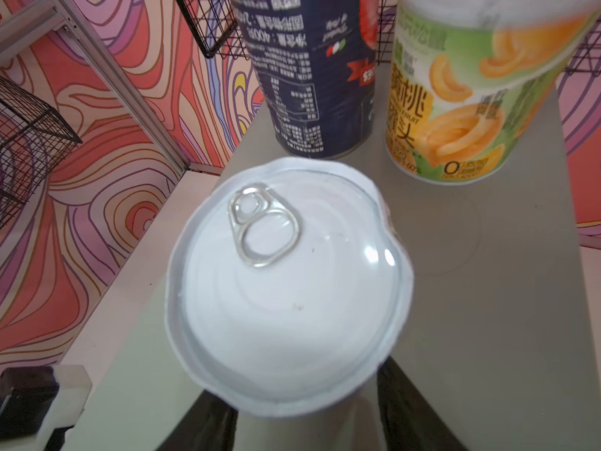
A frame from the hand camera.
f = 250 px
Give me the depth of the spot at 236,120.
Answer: 571 millimeters
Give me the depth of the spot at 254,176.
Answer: 104 millimeters
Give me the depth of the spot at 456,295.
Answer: 119 millimeters
